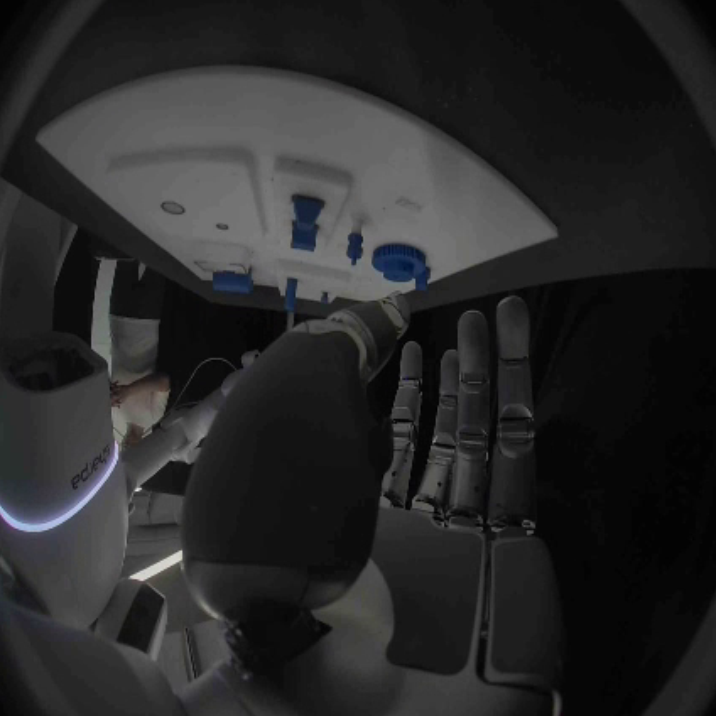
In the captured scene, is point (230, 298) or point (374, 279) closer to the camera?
point (374, 279)

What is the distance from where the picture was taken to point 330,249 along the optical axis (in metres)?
0.253

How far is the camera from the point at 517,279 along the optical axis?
0.820 feet

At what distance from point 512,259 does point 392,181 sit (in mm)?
165

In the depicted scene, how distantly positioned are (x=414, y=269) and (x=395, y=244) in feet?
0.112

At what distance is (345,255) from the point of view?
10.46 inches

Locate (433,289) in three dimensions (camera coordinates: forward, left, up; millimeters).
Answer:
(362, -123, 92)

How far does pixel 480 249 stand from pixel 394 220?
0.089 metres

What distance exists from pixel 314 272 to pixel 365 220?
0.437 feet

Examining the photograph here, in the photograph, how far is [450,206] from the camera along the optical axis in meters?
0.151

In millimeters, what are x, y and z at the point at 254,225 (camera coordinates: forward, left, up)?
(190, 97, 100)

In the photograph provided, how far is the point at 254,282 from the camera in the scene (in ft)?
1.341

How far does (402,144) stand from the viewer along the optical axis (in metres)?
0.108

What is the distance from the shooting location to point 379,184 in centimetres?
14.4

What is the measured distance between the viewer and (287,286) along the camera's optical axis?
1.057 feet

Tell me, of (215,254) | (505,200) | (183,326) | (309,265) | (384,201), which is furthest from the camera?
(183,326)

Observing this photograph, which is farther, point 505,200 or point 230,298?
point 230,298

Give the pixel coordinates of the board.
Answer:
(159, 135)
